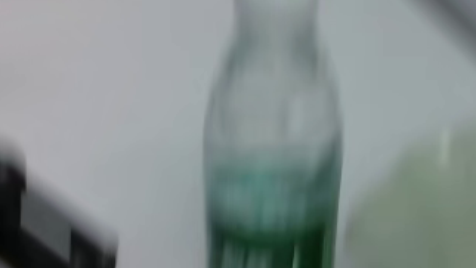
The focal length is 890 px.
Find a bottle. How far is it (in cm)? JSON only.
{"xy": [274, 159], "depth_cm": 35.6}
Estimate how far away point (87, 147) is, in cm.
52.9
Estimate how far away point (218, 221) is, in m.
0.385
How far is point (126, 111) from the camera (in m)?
0.560
